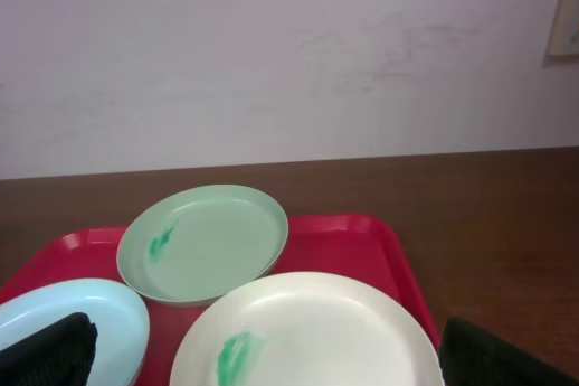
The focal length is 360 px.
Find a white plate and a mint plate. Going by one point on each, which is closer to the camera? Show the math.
White plate: pixel (309, 342), depth ≈ 28.4 cm
Mint plate: pixel (203, 242), depth ≈ 42.6 cm
Compare the depths: 28.4 < 42.6
Answer: white plate
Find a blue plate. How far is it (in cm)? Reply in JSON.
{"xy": [17, 325], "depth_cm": 33.1}
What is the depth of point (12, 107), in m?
0.61
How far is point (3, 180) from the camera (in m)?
0.66
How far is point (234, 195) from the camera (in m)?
0.47
